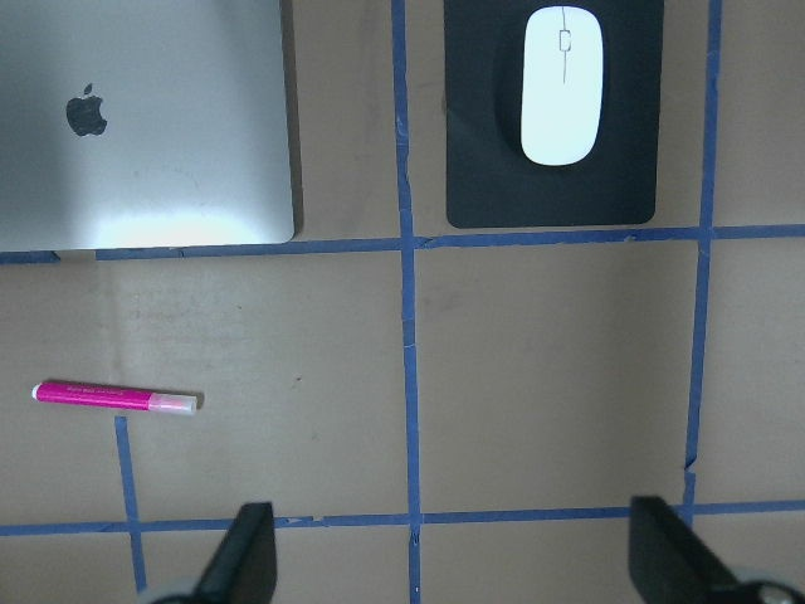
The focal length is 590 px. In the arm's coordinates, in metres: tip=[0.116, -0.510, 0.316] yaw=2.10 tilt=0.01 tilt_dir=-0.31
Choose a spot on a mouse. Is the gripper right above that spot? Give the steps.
Mouse: at (562, 50)
Going straight down, the gripper lands at: (422, 327)
Offset right in the image: about 0.106 m
Offset up in the image: about 0.205 m
Image right, in the arm's axes = (cos(yaw), sin(yaw)) = (cos(2.10), sin(2.10)) = (-0.505, 0.863)
Image up, in the arm's axes = (-sin(yaw), cos(yaw)) = (-0.863, -0.505)
Move = offset right * image right + offset up * image up = 0.106 * (-0.505, 0.863) + 0.205 * (-0.863, -0.505) = (-0.230, -0.012) m
Target = tip + move = (0.116, -0.510) + (-0.230, -0.012) = (-0.114, -0.522) m
Distance to move = sqrt((-0.230)^2 + (-0.012)^2) = 0.230 m
Lined up (within 0.02 m)? 0.230 >= 0.02, so no
